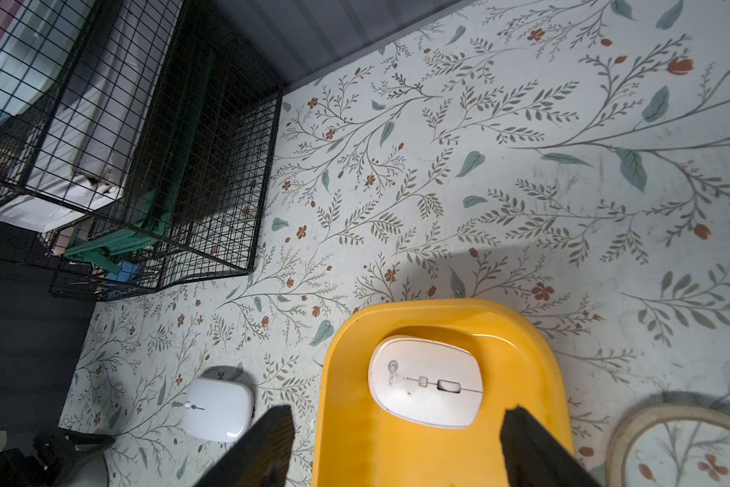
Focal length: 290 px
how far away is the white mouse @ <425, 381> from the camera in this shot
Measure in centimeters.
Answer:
about 22.4 cm
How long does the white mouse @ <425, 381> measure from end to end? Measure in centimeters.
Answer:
about 9.1 cm
